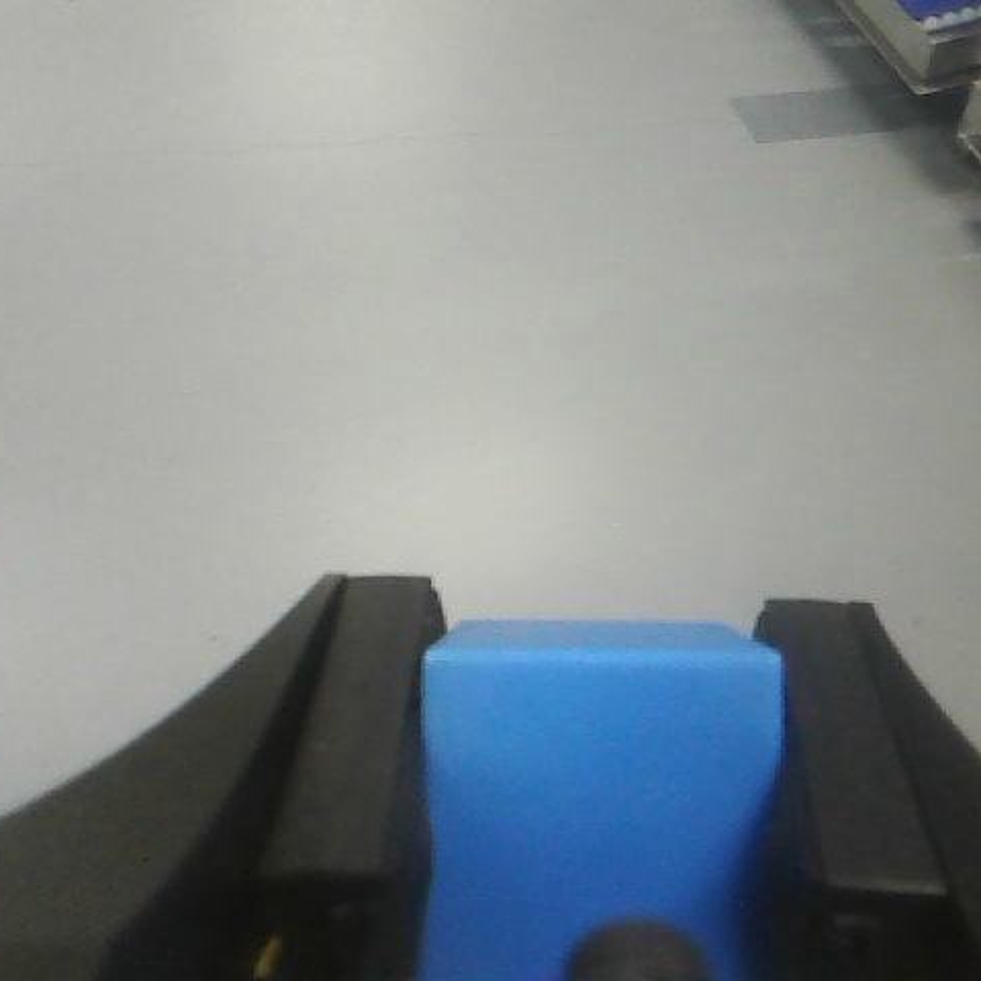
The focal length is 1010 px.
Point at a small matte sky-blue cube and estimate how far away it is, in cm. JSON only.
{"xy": [605, 785], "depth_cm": 9.9}
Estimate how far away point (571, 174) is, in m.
1.616
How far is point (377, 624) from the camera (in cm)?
10.8
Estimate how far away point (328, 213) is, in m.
1.585
